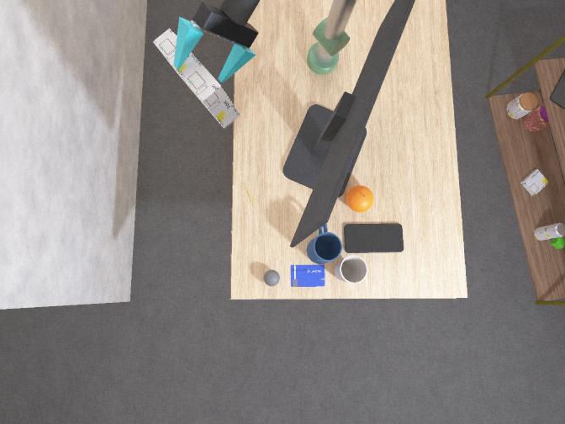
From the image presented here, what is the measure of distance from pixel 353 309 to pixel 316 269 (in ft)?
2.183

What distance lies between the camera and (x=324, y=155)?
1187 mm

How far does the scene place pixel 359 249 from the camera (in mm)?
1154

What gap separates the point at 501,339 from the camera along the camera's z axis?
1.782m

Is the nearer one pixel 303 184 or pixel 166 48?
pixel 166 48

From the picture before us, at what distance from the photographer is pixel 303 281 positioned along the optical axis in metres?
1.131

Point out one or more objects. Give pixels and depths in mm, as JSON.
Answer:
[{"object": "ball", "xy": [271, 278], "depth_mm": 1084}, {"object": "box", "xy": [199, 81], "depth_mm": 748}, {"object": "phone", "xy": [373, 238], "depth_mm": 1164}, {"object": "cup", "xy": [351, 269], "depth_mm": 1142}]

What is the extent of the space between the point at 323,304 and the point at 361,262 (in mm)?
699

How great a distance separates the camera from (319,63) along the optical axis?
120.4cm

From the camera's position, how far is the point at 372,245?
116.0cm

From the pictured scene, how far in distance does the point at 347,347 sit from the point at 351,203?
786mm

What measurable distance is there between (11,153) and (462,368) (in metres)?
1.665

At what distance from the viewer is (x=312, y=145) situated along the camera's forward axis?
3.897 feet

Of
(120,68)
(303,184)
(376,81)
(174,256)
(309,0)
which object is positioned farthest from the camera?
(174,256)

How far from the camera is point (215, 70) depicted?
184.6 centimetres

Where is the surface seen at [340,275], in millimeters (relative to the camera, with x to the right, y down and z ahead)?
(135, 149, 1064)

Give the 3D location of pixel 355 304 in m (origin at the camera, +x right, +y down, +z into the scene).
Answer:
(0.279, 0.356, 1.740)

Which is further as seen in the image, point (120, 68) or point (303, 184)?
point (120, 68)
